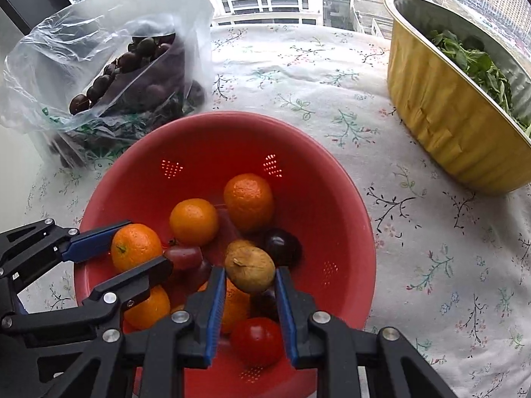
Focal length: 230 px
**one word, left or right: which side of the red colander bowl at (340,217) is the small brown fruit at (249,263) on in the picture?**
Left

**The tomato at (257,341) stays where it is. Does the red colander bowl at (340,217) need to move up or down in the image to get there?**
Down

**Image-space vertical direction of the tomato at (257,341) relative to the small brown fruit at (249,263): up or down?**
Down

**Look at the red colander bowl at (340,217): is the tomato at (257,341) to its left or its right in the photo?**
Left

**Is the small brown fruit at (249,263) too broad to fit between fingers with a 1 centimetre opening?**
Yes

